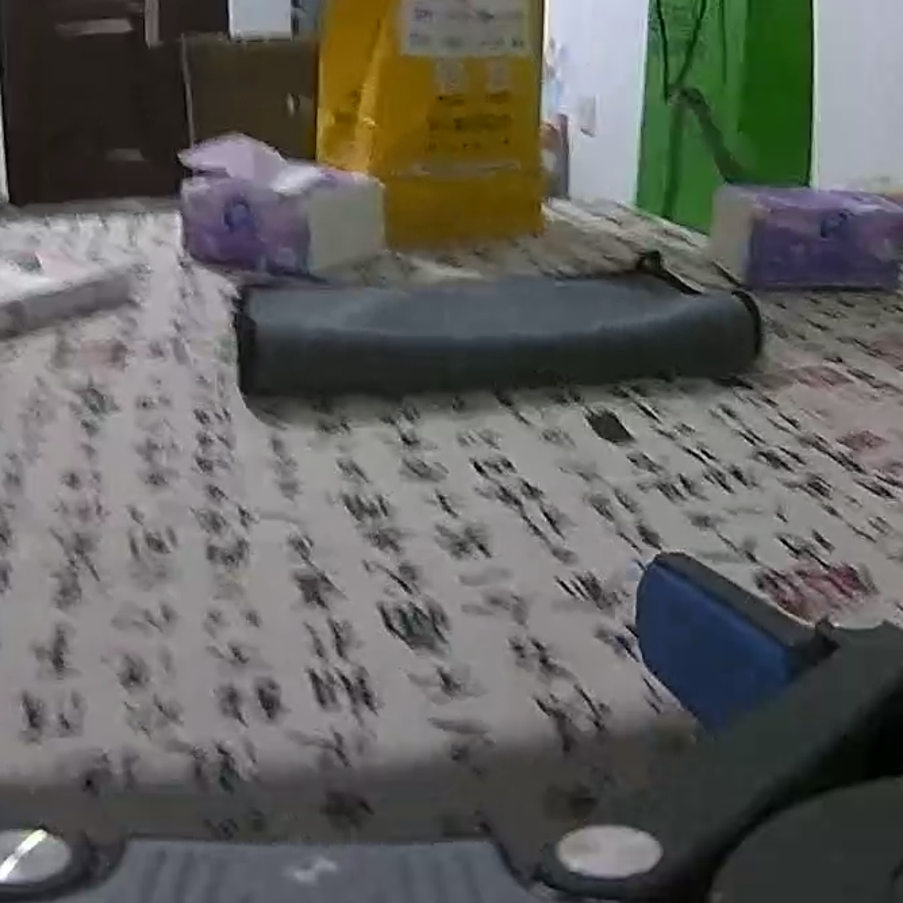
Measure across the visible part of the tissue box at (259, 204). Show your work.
True size ~ 16.0 cm
Edges: (179, 196), (382, 218)
Size in pixels = sqrt((382 - 179)**2 + (218 - 196)**2) = 204 px
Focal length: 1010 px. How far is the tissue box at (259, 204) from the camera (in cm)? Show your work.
Distance from the camera = focal length * true size / size in pixels = 1010 * 16.0 / 204 = 79.2 cm
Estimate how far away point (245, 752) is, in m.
0.257
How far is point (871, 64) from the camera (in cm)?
118.0
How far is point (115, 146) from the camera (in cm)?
495.7
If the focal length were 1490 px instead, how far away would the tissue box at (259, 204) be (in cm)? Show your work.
Distance from the camera = focal length * true size / size in pixels = 1490 * 16.0 / 204 = 116.9 cm
